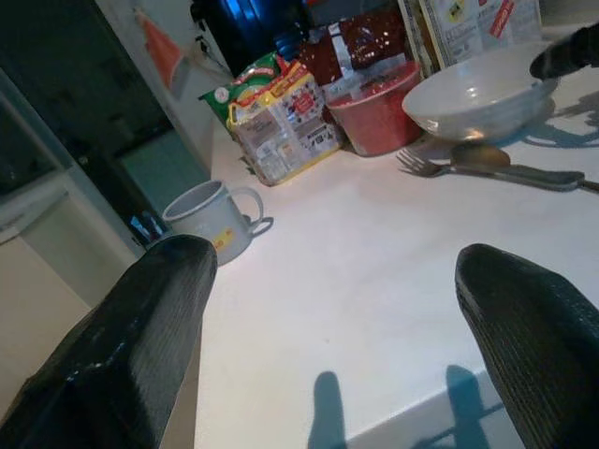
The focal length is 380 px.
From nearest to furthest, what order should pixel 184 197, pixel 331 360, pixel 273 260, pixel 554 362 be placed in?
pixel 554 362
pixel 331 360
pixel 273 260
pixel 184 197

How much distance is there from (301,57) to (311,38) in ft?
0.160

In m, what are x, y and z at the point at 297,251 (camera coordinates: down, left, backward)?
(0.029, 0.006, -0.398)

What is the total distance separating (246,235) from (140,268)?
37.7 cm

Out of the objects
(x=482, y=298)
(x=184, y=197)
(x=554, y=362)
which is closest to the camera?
(x=554, y=362)

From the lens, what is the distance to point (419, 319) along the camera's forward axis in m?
0.252

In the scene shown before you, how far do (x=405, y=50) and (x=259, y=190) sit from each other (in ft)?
0.956

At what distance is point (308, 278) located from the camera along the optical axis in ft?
1.142

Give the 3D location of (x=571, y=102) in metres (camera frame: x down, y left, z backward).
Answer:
(-0.126, -0.280, -0.395)

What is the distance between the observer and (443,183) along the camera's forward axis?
377mm

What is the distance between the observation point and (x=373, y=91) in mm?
469

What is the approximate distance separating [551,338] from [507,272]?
0.019 meters

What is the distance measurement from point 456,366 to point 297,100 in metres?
0.426

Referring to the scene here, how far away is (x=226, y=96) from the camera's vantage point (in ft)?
1.989

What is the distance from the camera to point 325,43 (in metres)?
0.539

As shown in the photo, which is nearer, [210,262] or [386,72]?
[210,262]

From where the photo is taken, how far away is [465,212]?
12.74 inches

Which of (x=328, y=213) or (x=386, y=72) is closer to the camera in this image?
(x=328, y=213)

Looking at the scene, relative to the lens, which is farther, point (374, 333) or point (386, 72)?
point (386, 72)

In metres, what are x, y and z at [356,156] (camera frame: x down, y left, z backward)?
(-0.094, -0.075, -0.536)

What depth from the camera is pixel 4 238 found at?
1.499 metres

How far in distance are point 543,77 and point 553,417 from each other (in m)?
0.265

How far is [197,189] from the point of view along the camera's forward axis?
474mm
